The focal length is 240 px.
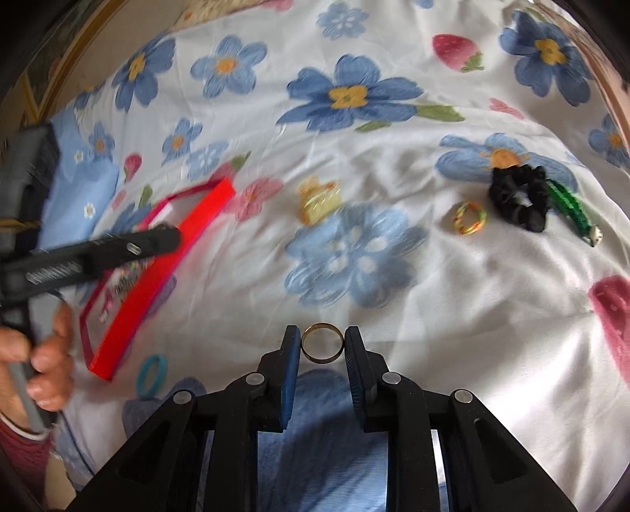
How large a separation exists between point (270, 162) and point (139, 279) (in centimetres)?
22.9

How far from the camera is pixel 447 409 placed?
0.06 m

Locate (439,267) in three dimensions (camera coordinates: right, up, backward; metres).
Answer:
(0.080, 0.002, -0.148)

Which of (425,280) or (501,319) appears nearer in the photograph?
(501,319)

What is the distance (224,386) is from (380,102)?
18.46 inches

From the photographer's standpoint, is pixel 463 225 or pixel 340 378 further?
pixel 463 225

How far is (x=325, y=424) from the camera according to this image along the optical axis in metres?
0.10

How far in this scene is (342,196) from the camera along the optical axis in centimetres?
22.4

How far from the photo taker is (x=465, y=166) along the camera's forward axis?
0.655 ft

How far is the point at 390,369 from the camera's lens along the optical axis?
0.12 m

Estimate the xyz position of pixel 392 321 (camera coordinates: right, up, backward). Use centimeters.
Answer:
(4.2, -2.9, -13.4)

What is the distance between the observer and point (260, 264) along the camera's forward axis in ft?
0.66

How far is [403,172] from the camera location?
21.9cm

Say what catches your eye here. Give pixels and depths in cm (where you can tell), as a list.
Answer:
- thin gold metal ring (322, 348)
- flower-printed bedsheet (453, 299): 13.0 cm

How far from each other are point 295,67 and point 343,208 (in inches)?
16.56

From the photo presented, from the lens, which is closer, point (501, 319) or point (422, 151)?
point (501, 319)

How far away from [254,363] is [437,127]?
35.2cm

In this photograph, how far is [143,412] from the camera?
11.6cm
